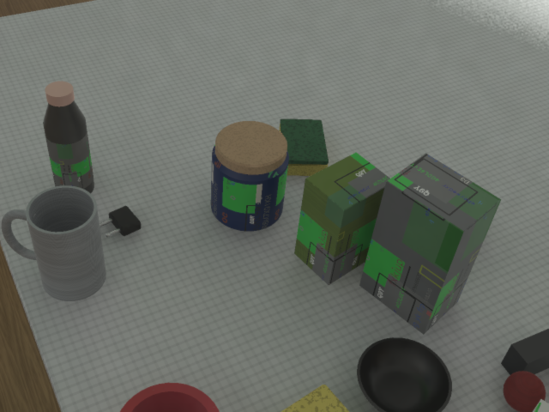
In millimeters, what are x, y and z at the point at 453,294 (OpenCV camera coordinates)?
(193, 96, 755)

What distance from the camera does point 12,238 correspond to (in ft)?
2.44

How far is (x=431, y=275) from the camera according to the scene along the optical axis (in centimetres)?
70.2

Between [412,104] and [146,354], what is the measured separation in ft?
1.89

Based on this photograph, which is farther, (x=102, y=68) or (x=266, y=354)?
(x=102, y=68)

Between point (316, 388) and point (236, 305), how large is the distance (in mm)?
141

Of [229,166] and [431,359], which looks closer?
[431,359]

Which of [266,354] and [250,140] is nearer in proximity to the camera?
[266,354]

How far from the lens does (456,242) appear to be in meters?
0.66

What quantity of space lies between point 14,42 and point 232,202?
52.4 cm

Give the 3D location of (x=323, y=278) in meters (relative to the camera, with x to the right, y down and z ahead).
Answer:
(0.056, 0.082, 0.796)

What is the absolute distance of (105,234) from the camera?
2.660 ft

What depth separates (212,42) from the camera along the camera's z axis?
114.0 cm

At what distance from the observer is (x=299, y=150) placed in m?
0.92

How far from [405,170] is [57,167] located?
1.334 feet

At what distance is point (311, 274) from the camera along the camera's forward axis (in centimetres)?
80.5

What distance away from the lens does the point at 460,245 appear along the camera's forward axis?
26.03 inches

